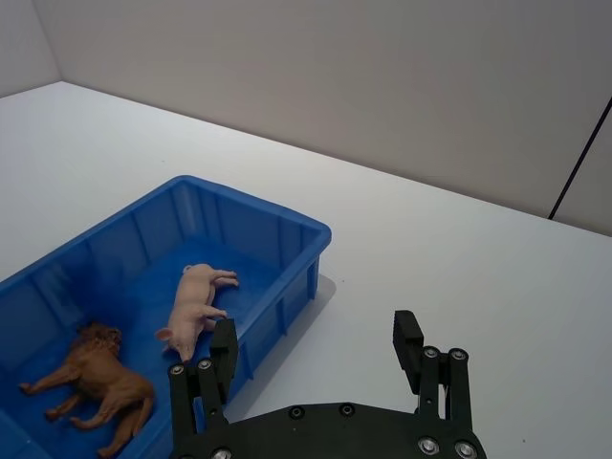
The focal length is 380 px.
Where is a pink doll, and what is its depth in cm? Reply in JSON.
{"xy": [196, 301], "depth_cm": 31.3}
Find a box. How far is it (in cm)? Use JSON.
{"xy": [297, 234], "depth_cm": 33.4}
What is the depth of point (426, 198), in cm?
48.0
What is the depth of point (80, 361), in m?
0.264
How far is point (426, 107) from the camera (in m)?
0.461
